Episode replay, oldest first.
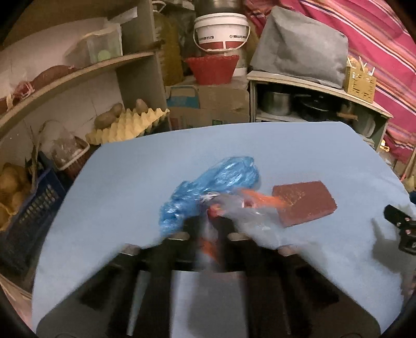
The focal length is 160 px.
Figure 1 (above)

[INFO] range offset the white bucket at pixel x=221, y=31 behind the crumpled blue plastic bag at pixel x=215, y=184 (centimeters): 40
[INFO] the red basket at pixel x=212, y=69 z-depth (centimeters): 55
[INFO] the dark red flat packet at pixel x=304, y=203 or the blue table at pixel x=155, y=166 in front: dark red flat packet
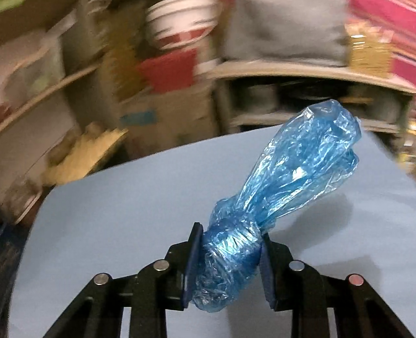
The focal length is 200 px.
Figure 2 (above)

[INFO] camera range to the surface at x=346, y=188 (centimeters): 22
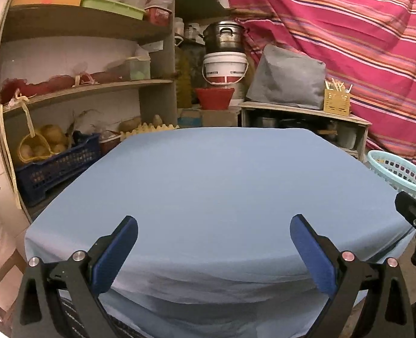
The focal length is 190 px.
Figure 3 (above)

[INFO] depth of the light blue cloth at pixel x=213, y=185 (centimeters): 33
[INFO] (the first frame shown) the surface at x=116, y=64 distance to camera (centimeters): 41
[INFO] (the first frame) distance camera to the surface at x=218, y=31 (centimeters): 59
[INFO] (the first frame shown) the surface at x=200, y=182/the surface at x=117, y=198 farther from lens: surface at x=117, y=198
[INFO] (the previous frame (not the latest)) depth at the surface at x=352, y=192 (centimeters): 22
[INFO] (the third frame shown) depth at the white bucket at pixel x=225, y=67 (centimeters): 106
